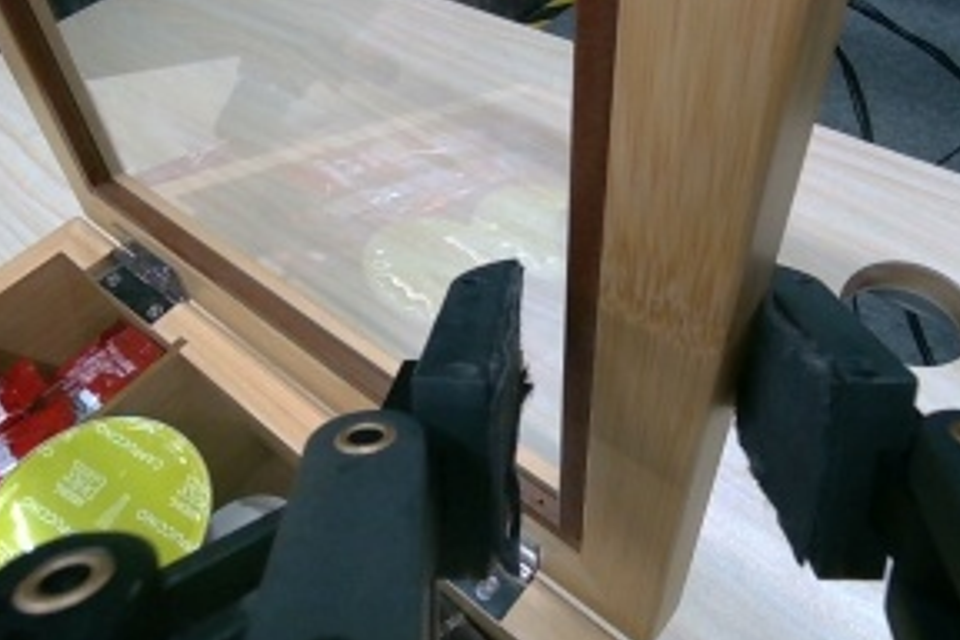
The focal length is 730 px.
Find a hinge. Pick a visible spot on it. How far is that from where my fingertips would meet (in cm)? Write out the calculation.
Where the fingertips would meet: pixel (622, 311), depth ≈ 11.2 cm
Hinge: pixel (141, 278), depth ≈ 22.5 cm
Ahead = object depth − fingertip depth = 22.5 − 11.2 = 11.3 cm
Right of the fingertips ≈ -14.1 cm
Down from the fingertips ≈ -0.4 cm
Straight-line distance = √(ahead² + right² + down²) = √(11.3² + (-14.1)² + (-0.4)²) = 18.1 cm
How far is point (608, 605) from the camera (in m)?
0.140
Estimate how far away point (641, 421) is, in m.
0.096
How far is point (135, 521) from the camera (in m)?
0.172
